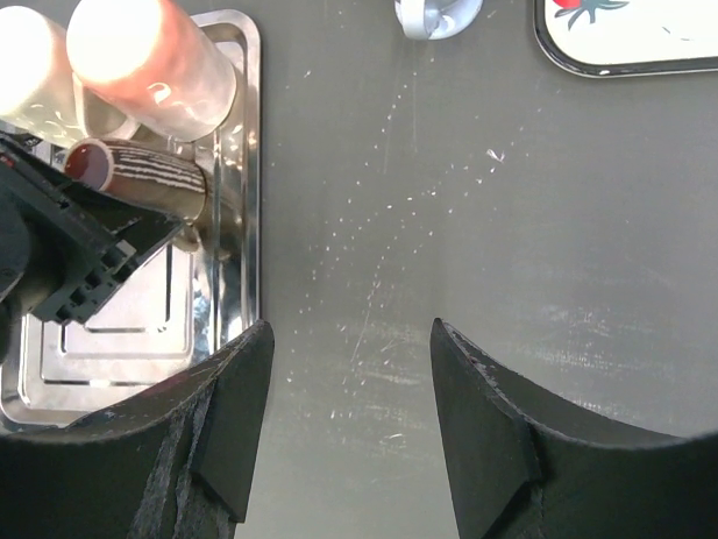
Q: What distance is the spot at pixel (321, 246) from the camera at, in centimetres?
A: 34.7
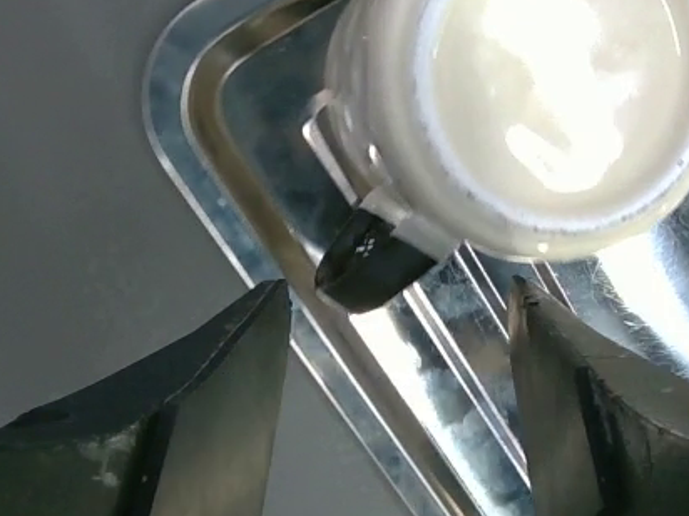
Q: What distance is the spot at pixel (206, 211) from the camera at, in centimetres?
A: 20.5
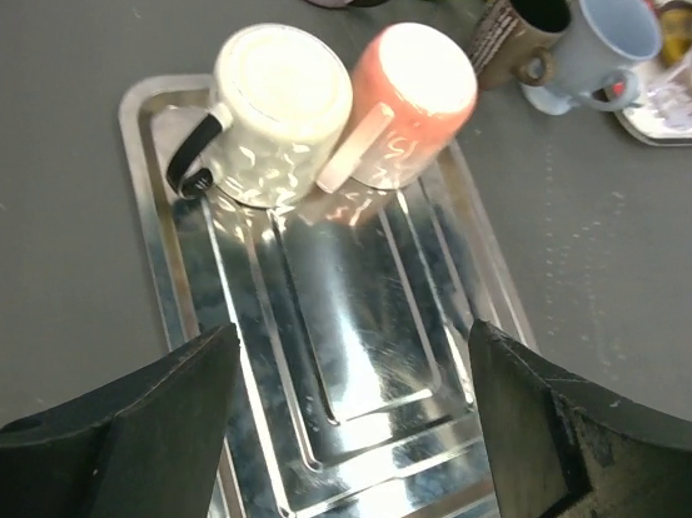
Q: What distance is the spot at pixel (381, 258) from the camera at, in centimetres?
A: 36.7
